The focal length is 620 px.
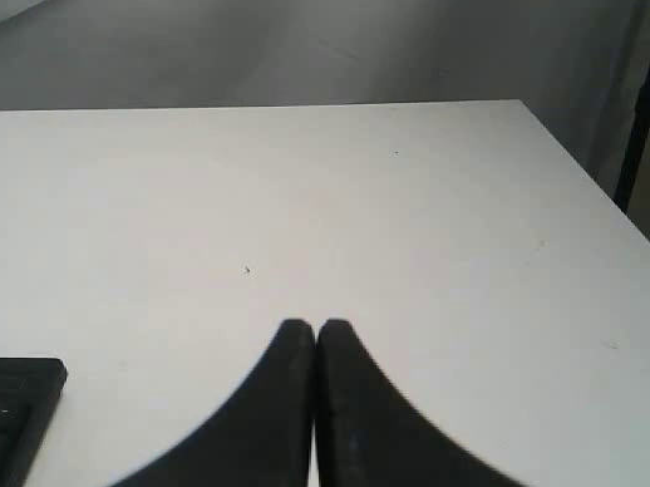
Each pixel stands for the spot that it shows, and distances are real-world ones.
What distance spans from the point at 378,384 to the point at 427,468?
0.93 inches

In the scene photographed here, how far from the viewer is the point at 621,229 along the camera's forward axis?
1.605 ft

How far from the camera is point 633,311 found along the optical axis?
1.340ft

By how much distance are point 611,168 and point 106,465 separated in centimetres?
84.8

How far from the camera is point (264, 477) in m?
0.063

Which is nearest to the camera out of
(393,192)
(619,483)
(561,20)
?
(619,483)

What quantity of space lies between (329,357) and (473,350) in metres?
0.297

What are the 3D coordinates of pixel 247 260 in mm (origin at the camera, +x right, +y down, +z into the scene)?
(-56, 12, 450)

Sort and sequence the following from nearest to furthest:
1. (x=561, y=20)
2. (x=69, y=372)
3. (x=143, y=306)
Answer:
(x=69, y=372) < (x=143, y=306) < (x=561, y=20)

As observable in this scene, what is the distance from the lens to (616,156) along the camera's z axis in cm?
91.3

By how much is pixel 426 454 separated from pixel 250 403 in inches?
0.98

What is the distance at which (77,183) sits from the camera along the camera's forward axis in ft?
1.782

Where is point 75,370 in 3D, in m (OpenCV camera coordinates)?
(-0.145, 0.074, 0.360)

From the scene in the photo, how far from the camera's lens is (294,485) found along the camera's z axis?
6.2 centimetres

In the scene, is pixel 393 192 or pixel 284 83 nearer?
pixel 393 192

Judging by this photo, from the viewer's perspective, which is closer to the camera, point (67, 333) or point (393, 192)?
point (67, 333)

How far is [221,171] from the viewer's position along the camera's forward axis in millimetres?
565

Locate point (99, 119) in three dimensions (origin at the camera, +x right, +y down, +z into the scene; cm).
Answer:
(-24.3, -13.3, 65.9)

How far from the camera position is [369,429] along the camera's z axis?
0.250ft

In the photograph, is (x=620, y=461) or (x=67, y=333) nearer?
(x=620, y=461)

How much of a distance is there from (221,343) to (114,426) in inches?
3.09

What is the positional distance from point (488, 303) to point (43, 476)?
0.278 m

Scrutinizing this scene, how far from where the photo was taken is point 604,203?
51.9cm
